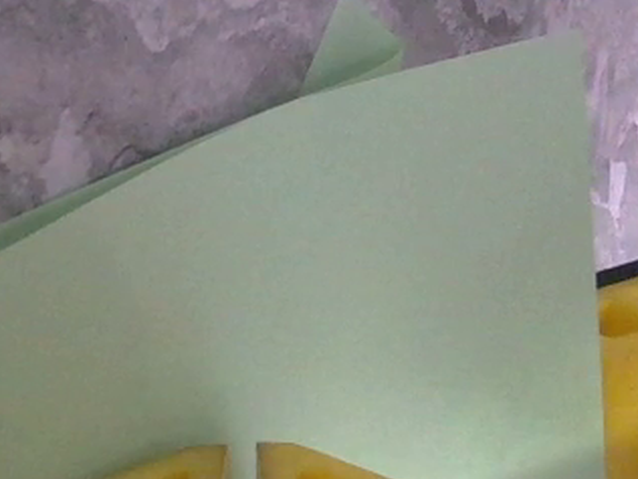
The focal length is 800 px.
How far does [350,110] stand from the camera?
96 millimetres

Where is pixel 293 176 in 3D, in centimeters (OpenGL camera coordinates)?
(-0.3, 0.7, -9.3)

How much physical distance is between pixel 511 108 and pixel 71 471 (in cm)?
7.2

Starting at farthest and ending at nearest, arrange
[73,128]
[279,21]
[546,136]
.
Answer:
1. [546,136]
2. [279,21]
3. [73,128]

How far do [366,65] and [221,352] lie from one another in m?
0.049

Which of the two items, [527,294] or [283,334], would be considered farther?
[527,294]

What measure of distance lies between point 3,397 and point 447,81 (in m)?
0.065

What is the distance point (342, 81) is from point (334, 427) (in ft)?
0.151

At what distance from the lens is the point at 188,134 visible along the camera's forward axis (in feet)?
0.276

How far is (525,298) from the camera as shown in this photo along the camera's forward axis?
0.117m

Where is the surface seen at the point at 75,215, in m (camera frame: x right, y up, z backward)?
(-0.023, 0.002, -0.071)

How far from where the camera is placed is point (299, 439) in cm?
9.9

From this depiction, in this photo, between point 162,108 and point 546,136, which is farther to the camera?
point 546,136

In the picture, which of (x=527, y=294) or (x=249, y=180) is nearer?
(x=249, y=180)

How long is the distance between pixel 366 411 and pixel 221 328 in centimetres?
2.6

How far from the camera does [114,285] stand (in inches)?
3.01

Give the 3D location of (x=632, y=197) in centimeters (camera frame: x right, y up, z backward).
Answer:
(12.2, 1.7, -32.6)

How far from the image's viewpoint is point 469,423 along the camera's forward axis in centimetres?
11.5

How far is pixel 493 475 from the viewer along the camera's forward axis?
0.393 ft

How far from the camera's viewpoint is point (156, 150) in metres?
0.080

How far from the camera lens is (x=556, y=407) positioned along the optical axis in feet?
0.407

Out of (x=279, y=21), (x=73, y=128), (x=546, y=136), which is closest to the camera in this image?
(x=73, y=128)

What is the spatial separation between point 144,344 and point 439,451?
0.165 ft
